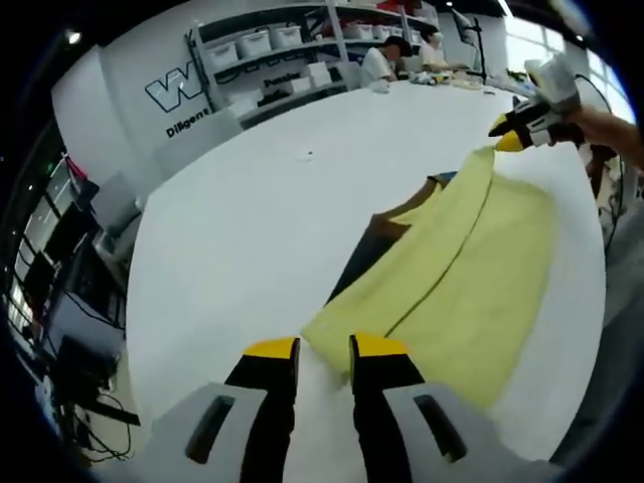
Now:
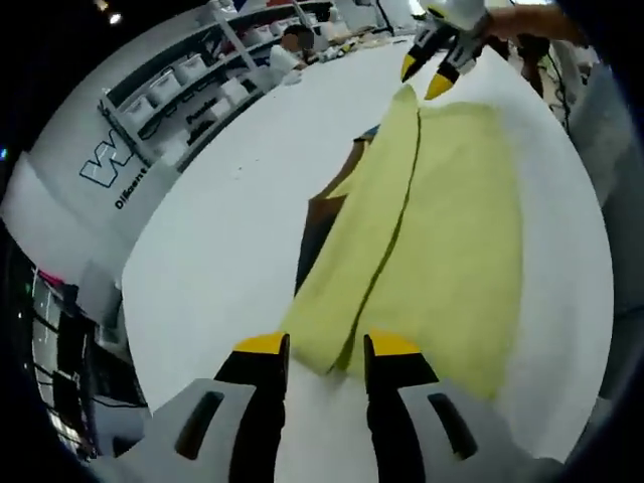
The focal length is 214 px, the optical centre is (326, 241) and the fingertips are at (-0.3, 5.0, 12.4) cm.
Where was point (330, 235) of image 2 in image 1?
[383, 258]
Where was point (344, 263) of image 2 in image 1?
[386, 285]
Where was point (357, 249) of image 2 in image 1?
[401, 277]
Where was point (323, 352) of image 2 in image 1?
[344, 357]
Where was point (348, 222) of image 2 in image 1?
[403, 252]
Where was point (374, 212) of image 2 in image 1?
[429, 252]
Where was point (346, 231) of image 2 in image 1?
[399, 259]
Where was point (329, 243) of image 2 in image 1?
[380, 264]
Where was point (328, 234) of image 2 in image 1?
[382, 256]
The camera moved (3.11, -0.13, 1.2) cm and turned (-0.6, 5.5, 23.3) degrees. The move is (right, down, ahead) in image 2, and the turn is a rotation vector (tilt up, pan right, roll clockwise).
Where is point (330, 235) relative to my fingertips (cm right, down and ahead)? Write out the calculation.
Same point in image 1: (383, 258)
Lens distortion: small
With the camera's turn undone = (383, 258) rotated by (0.6, -5.5, -23.3) degrees = (364, 236)
Shift in x = 364 - 330 = 34 px
Pixels from centre = 364 - 326 = 38 px
Depth = (focal length · move right - pixels from centre · move ahead) / shift = (214 · 3.11 - 38 · 1.2) / 34 = (665.54 - 45.6) / 34 = 619.94 / 34 = 18.2 cm
Right of the camera = (x - centre x) · depth / focal length = (330 - 326) · 18.2 / 214 = 0.3 cm
Down from the camera = (y - centre y) · depth / focal length = (235 - 241) · 18.2 / 214 = -0.5 cm
From the fingertips = (right, down, depth) - fingertips = (0.3, -0.5, 18.2) - (-0.3, 5.0, 12.4) = (0.6, -5.5, 5.8) cm
Between the fingers? no
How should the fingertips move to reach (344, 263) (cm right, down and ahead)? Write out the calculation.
Same point in image 1: (386, 285)
Lens distortion: too large to triangulate
Depth by eye ≈ 17.0 cm
Right of the camera = (x - centre x) · depth / focal length = (344 - 326) · 17.0 / 214 = 1.4 cm
Down from the camera = (y - centre y) · depth / focal length = (263 - 241) · 17.0 / 214 = 1.7 cm
From the fingertips = (right, down, depth) - fingertips = (1.4, 1.7, 17.0) - (-0.3, 5.0, 12.4) = (1.7, -3.3, 4.6) cm
Between the fingers? no
